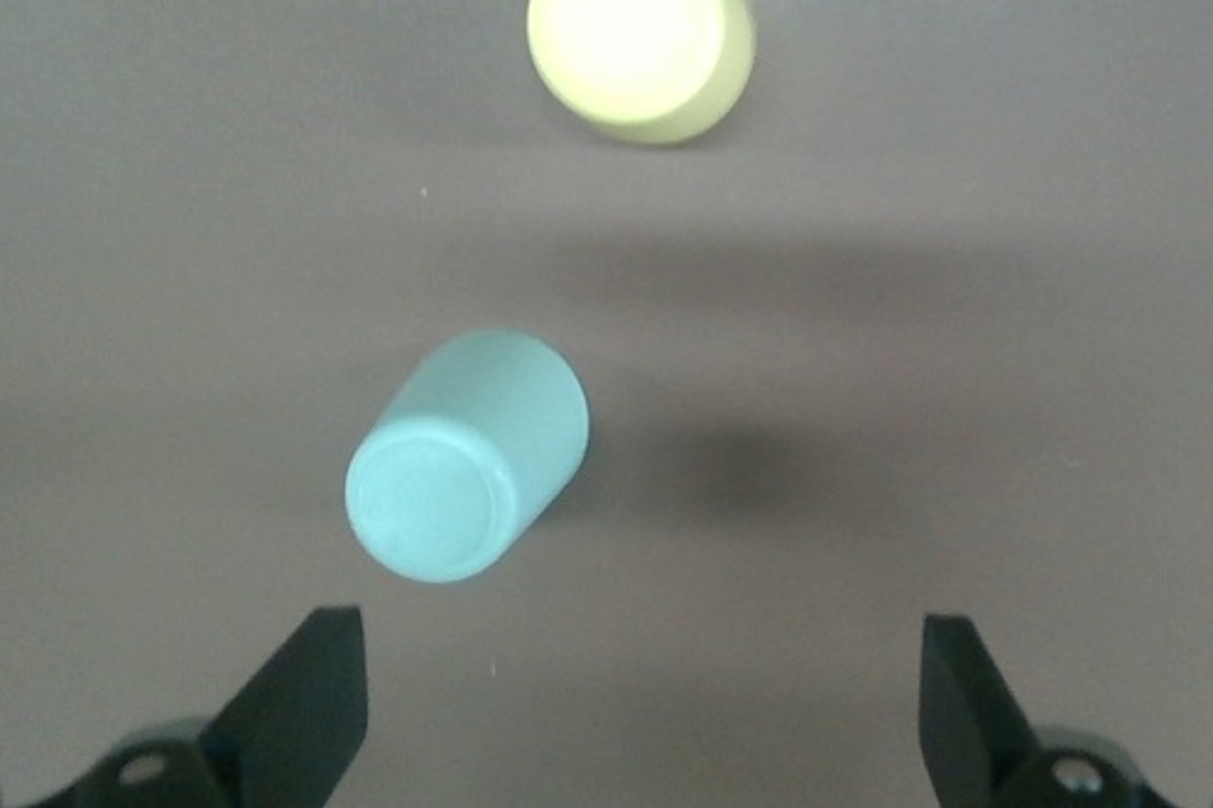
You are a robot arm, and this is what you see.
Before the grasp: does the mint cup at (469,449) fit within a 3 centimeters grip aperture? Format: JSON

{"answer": false}

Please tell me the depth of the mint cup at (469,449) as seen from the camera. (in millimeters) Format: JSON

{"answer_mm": 295}

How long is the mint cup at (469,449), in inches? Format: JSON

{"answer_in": 4.0}

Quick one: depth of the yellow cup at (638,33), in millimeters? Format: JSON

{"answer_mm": 269}

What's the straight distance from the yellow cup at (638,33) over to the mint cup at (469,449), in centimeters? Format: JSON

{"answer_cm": 13.7}

